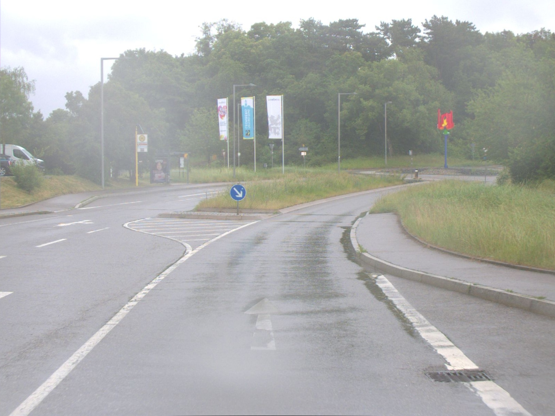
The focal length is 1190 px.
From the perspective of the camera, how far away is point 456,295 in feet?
53.4

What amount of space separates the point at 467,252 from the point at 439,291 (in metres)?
5.23

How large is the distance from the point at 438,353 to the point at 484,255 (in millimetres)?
9826

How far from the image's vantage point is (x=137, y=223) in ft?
117

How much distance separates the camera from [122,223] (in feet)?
118

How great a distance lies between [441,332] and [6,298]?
577 cm

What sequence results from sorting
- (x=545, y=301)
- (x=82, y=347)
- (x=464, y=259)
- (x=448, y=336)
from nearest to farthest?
(x=82, y=347)
(x=448, y=336)
(x=545, y=301)
(x=464, y=259)

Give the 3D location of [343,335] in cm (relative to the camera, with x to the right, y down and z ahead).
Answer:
(66, 128, 1201)

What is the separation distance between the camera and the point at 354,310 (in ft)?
46.6

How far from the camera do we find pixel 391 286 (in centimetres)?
1784

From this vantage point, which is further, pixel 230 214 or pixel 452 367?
pixel 230 214

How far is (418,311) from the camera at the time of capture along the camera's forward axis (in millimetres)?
14668

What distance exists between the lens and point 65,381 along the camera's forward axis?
9.15 metres

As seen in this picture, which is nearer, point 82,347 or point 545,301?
point 82,347

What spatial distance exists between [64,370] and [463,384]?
10.6 ft

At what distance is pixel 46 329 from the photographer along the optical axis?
482 inches

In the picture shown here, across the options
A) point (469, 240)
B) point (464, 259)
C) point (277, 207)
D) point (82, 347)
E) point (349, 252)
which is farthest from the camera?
point (277, 207)

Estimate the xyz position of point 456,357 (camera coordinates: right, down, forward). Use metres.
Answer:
(1.62, 1.34, 10.77)

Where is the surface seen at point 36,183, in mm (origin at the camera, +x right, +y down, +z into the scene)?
(-11558, -1170, 56903)

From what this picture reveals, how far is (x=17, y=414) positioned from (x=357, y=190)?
69439 millimetres

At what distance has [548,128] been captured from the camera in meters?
52.0

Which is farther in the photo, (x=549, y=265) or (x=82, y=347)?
(x=549, y=265)

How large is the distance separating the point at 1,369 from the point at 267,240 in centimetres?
3337
